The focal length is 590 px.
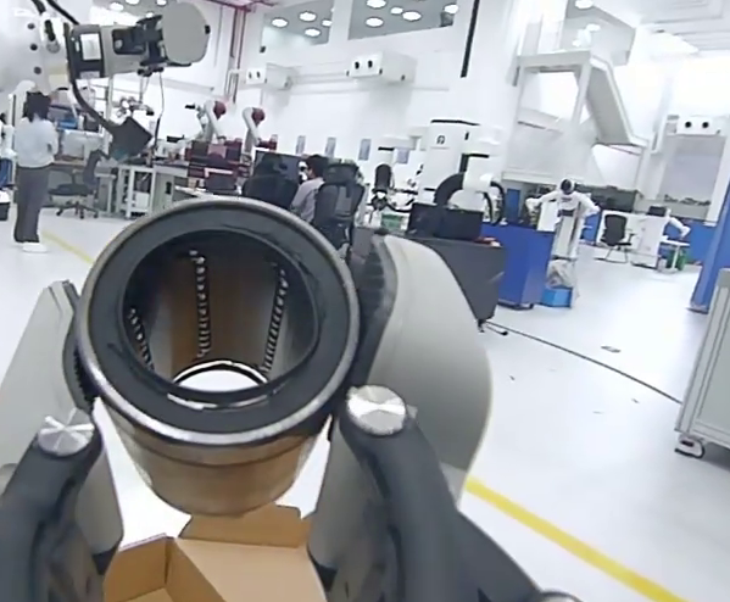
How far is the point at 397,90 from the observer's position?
6208 millimetres

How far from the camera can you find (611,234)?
6.512m

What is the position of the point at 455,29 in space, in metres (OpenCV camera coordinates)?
(0.872, -2.709, 6.000)

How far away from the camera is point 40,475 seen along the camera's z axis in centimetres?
7.6

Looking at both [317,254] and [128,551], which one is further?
[128,551]

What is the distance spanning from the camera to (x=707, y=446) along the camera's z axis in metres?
2.754

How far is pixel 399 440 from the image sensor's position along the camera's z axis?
89 millimetres

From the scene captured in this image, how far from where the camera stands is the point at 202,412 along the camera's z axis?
99 millimetres

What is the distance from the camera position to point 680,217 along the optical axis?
21.137ft

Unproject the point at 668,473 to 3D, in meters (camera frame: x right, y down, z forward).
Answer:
(1.146, 0.666, 2.475)

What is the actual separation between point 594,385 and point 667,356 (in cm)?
96.8

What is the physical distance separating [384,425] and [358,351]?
2.0cm

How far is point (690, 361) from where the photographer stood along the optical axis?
3992mm

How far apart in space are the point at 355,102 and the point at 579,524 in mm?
5262

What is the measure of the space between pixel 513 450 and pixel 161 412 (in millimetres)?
2460

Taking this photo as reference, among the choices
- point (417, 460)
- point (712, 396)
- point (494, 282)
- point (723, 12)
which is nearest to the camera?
point (417, 460)

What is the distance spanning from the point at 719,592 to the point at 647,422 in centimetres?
122.0

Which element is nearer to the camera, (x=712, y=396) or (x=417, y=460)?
(x=417, y=460)

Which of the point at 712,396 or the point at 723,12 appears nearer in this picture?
the point at 712,396

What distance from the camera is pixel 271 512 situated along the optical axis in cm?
69.2

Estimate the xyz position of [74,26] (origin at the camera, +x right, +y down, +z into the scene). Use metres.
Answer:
(-0.287, -0.274, 0.524)

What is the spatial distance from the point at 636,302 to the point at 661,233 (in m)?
1.469

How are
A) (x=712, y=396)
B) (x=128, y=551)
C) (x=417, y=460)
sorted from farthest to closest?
(x=712, y=396) > (x=128, y=551) > (x=417, y=460)
